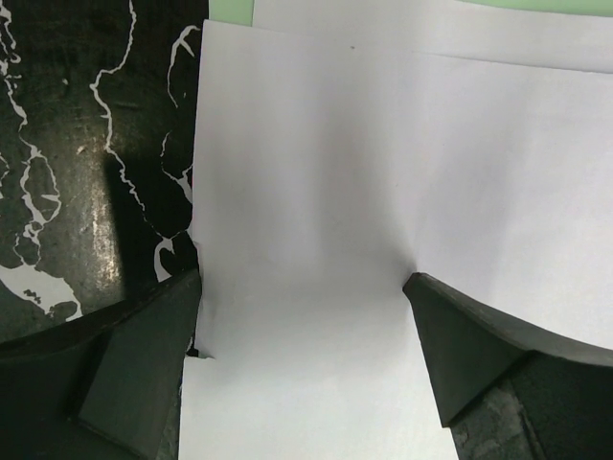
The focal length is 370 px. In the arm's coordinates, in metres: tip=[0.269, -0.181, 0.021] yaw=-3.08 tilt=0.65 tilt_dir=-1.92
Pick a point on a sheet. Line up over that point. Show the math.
Sheet: pixel (447, 28)
Where the gripper would land: (300, 277)
Gap right in the image ≈ 0.056 m
Gap up in the image ≈ 0.097 m
Image right, in the arm's axes = (cos(yaw), sin(yaw)) = (cos(-3.08), sin(-3.08)) = (-0.998, -0.062)
Image up, in the arm's axes = (-sin(yaw), cos(yaw)) = (0.062, -0.998)
Move = gap right × image right + gap up × image up = 0.056 × (-0.998, -0.062) + 0.097 × (0.062, -0.998) = (-0.050, -0.100) m
New position = tip + move = (0.269, -0.181) + (-0.050, -0.100) = (0.219, -0.281) m
Length of the move = √((-0.050)² + (-0.100)²) = 0.112 m
Lined up to begin with (within 0.02 m)? 0.112 ≥ 0.02, so no
